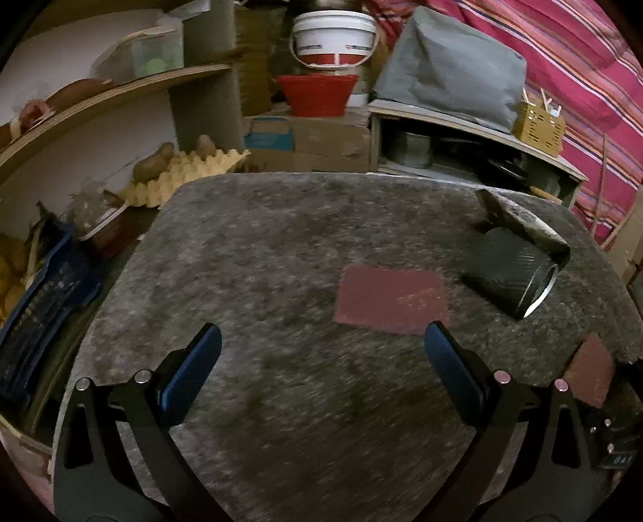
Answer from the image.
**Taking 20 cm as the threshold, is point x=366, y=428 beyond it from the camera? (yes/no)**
No

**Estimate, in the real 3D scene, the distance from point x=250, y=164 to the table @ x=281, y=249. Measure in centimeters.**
54

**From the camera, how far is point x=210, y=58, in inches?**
17

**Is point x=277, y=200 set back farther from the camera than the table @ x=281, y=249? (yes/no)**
Yes

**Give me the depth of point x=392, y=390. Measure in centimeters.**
14

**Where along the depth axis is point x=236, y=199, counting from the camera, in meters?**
0.29

